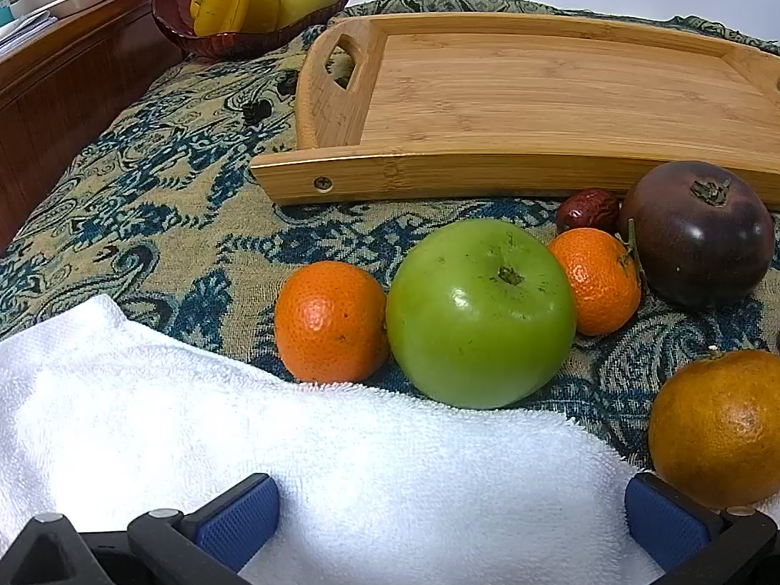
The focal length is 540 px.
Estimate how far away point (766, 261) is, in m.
0.18
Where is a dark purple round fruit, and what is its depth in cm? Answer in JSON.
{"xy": [705, 232], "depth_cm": 18.0}
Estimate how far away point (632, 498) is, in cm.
13.2
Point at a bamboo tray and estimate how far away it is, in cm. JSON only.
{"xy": [466, 103], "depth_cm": 29.2}
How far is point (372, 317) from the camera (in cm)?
16.4
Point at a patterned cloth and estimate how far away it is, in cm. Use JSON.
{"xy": [157, 219], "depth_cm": 24.6}
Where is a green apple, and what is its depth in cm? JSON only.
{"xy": [478, 306], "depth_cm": 14.4}
